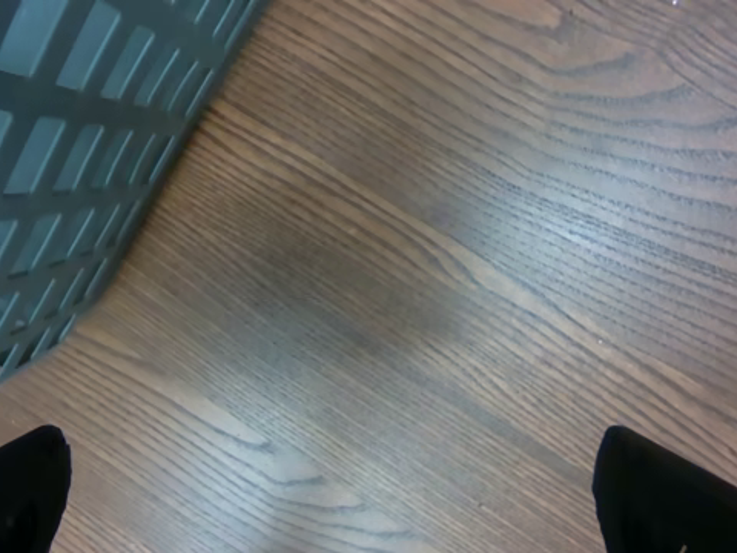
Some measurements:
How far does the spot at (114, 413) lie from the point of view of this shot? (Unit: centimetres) 30.9 centimetres
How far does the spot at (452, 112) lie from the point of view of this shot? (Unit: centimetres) 26.5 centimetres
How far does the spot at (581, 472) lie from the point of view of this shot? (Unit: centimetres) 9.4 centimetres
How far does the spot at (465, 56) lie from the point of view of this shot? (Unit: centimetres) 26.1 centimetres
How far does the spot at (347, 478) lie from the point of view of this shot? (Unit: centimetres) 30.3 centimetres
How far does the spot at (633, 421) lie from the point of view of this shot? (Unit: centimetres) 28.4 centimetres
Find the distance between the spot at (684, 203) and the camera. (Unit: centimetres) 26.5 centimetres
